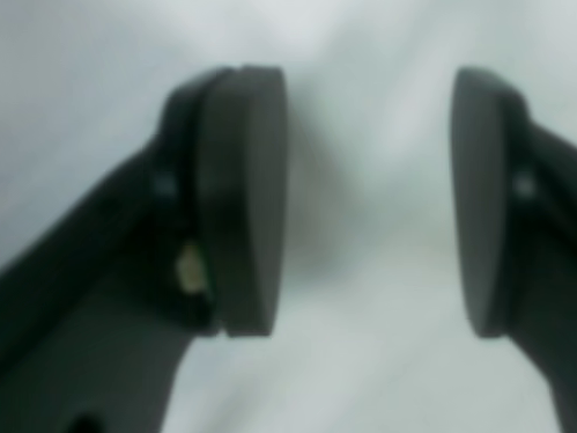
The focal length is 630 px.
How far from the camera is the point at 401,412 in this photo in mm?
191

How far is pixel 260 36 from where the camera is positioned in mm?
213

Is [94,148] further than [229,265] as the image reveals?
Yes

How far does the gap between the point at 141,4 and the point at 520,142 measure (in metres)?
0.171

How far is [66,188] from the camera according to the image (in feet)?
0.699

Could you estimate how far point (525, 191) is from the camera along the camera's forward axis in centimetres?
8.2

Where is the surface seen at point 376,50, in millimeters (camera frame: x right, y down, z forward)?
(30, -56, 207)

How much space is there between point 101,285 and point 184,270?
0.020 metres

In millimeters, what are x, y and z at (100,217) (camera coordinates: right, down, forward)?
(-24, 0, 85)

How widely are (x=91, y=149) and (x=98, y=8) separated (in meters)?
0.050

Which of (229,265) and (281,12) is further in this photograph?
(281,12)

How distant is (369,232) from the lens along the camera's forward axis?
0.654 feet

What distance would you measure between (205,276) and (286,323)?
10.6 cm

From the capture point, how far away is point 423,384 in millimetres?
191

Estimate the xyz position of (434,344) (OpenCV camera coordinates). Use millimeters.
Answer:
(44, 38, 192)

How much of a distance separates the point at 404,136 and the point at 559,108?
52 millimetres

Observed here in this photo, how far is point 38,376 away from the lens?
2.63 inches

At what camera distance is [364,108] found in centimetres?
20.5

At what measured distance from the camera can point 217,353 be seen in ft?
0.657
